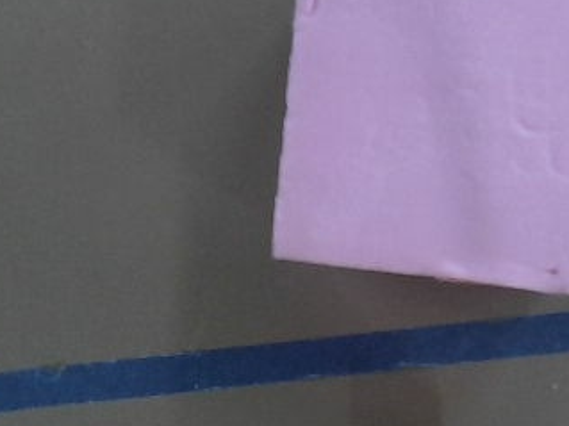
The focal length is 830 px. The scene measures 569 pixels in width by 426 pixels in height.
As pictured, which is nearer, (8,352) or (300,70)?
(300,70)

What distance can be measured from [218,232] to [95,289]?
1.26 inches

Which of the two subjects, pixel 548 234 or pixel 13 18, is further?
pixel 13 18

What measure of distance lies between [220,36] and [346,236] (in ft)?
0.254

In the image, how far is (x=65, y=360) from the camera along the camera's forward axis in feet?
0.651

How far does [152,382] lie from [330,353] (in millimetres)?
43

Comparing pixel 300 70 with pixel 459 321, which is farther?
pixel 459 321

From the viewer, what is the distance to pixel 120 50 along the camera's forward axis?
19.4 centimetres

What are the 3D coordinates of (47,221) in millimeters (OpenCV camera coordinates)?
(-55, 2, 198)

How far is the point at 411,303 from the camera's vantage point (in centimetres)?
19.1

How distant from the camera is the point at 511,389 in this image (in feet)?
0.621

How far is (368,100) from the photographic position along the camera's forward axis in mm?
132

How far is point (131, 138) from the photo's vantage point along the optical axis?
7.68 inches

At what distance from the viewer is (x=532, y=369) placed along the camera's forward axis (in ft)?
0.619

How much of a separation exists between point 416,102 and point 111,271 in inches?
3.73

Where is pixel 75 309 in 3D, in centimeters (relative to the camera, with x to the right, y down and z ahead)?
(-4.9, 2.3, 19.8)

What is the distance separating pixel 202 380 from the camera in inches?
7.71

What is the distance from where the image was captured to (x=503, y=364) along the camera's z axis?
189mm

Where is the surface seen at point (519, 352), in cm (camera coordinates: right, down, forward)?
(5.5, 3.2, 18.9)

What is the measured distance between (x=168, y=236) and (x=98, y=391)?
0.041 metres

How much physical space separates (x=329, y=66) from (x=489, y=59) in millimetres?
25
